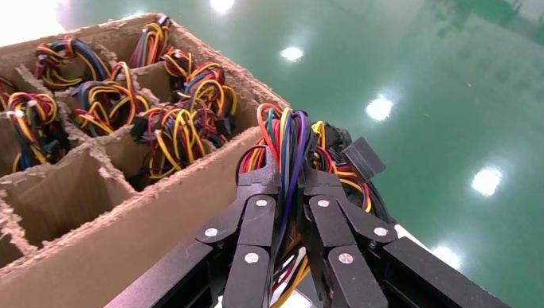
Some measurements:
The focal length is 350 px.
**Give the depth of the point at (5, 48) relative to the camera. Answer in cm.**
Roughly 37.2 cm

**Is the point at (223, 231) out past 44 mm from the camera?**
Yes

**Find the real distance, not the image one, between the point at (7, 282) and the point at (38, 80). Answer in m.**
Roughly 0.246 m

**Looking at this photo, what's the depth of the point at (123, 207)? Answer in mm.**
Roughly 278 mm

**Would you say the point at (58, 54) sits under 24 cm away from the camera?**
No

